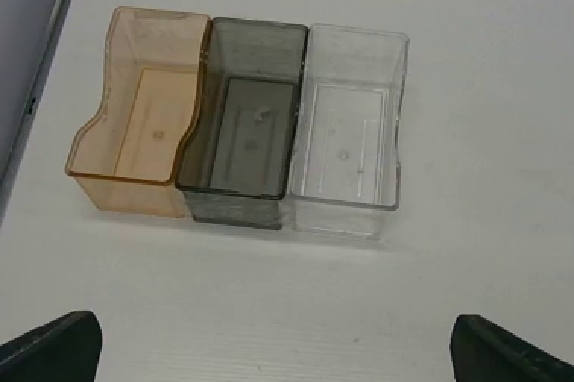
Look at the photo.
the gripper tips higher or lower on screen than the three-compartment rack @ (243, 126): Lower.
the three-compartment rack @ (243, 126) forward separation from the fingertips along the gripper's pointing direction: 33.2 centimetres.
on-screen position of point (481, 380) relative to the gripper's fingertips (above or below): Below.
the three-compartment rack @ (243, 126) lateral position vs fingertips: 4.3 centimetres to the left.
